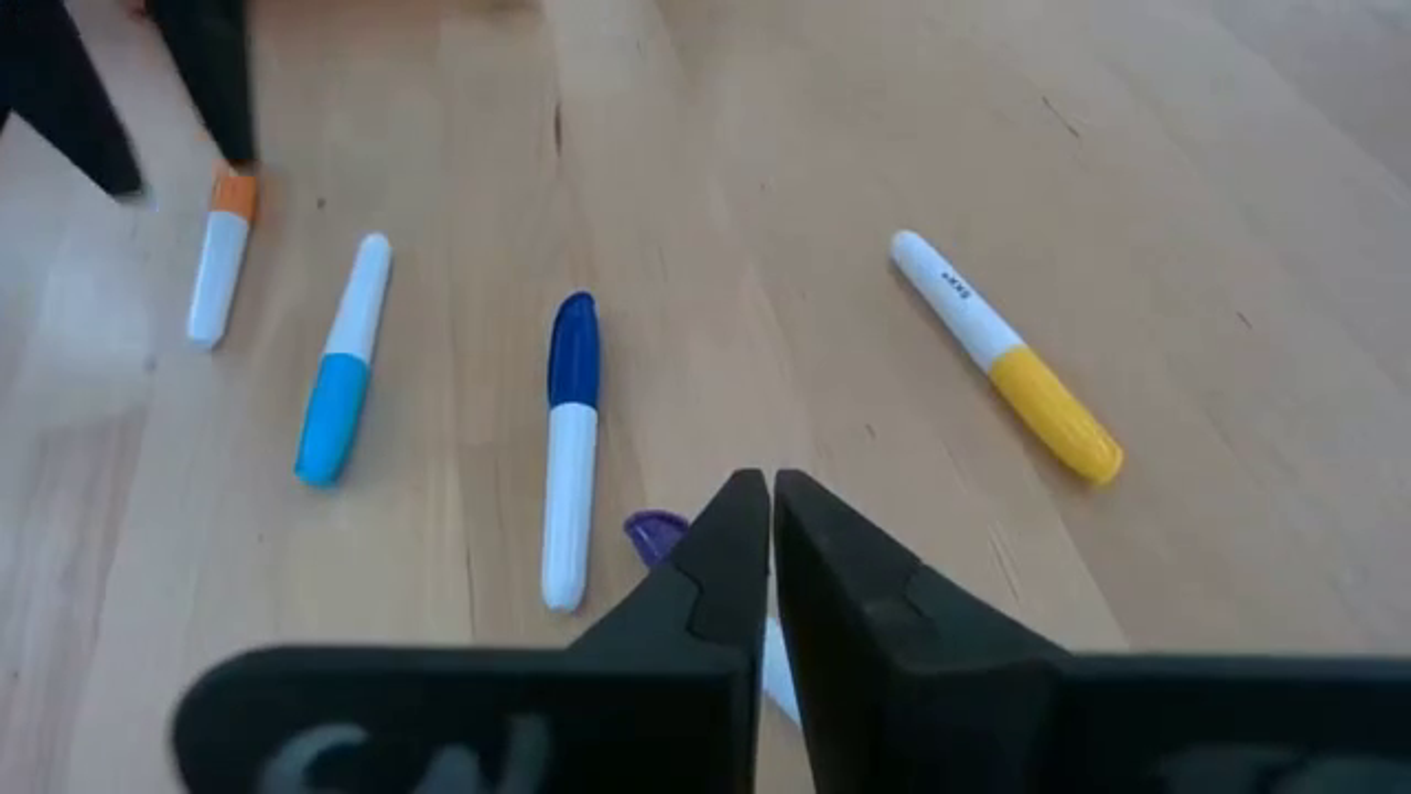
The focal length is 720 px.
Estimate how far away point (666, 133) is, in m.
0.26
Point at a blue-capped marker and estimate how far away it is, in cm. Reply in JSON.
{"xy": [345, 367], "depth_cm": 20.0}
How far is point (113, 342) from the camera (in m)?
0.23
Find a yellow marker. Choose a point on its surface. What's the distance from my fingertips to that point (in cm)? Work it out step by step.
Where the fingertips would meet: pixel (772, 520), depth ≈ 10.9 cm
Yellow marker: pixel (1046, 404), depth ≈ 17.3 cm
Forward = object depth − fingertip depth = 17.3 − 10.9 = 6.4 cm
Right of the fingertips ≈ 7.3 cm
Down from the fingertips ≈ -1.7 cm
Straight-line distance = √(forward² + right² + down²) = √(6.4² + 7.3² + (-1.7)²) = 9.9 cm
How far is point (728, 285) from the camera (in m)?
0.22
